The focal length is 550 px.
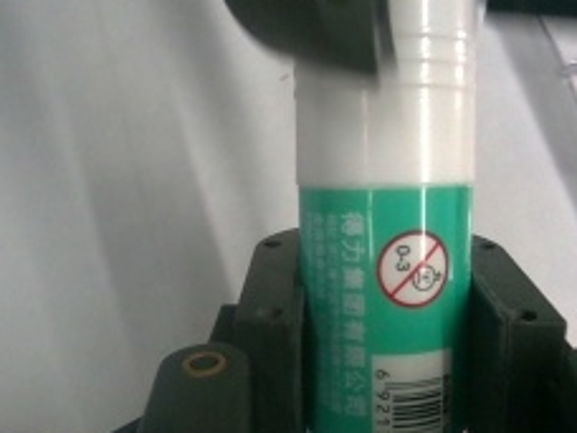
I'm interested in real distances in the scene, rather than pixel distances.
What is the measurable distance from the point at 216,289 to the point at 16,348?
0.05 meters

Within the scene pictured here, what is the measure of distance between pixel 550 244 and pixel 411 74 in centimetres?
13.7

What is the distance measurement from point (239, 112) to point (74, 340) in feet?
0.25

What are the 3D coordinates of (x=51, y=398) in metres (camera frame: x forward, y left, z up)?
(0.122, 0.052, -0.040)

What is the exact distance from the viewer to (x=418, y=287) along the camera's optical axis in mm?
76

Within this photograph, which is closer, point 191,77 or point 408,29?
point 408,29

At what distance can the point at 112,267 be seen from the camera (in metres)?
0.14

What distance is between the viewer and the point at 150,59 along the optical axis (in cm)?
15.8

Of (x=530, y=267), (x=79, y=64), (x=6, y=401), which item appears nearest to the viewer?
(x=6, y=401)

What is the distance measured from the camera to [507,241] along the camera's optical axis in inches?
7.02

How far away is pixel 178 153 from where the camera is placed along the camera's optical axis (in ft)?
0.50

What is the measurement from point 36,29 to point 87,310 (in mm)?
76

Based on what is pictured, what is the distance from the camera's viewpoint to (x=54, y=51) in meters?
0.15

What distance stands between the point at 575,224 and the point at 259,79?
122 mm

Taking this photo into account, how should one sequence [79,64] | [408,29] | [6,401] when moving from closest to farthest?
1. [408,29]
2. [6,401]
3. [79,64]

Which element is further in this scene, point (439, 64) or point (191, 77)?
point (191, 77)

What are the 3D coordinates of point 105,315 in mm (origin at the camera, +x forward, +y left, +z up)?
(132, 43, -23)

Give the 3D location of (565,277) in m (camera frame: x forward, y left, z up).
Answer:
(0.182, -0.095, -0.021)

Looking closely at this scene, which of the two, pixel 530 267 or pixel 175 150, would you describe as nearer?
pixel 175 150

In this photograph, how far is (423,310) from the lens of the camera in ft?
0.25

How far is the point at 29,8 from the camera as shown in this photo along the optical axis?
151 millimetres

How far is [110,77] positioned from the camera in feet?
0.50
